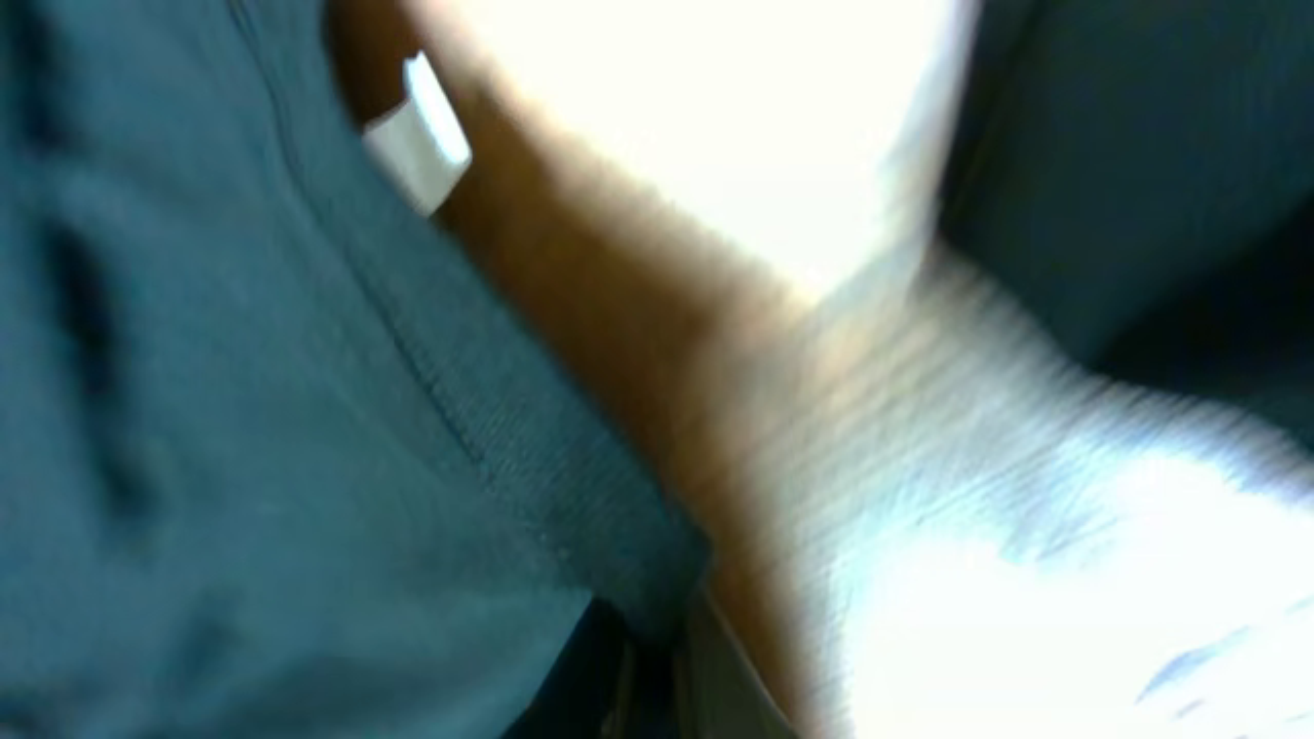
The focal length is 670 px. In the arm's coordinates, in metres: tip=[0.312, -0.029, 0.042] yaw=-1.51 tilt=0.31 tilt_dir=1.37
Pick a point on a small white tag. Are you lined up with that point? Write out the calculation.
Small white tag: pixel (417, 144)
Where the gripper would land: (723, 452)
Gap right in the picture ≈ -0.063 m
Gap up in the picture ≈ 0.061 m
Picture right, in the arm's axes = (cos(yaw), sin(yaw)) = (cos(-1.51), sin(-1.51)) = (0.061, -0.998)
Picture up, in the arm's axes = (-sin(yaw), cos(yaw)) = (0.998, 0.061)
Move = gap right × picture right + gap up × picture up = -0.063 × (0.061, -0.998) + 0.061 × (0.998, 0.061) = (0.057, 0.067) m
Goal = tip + move = (0.312, -0.029) + (0.057, 0.067) = (0.369, 0.038) m
Distance to move = √(0.057² + 0.067²) = 0.088 m
Lined up (within 0.02 m)? 0.088 ≥ 0.02, so no
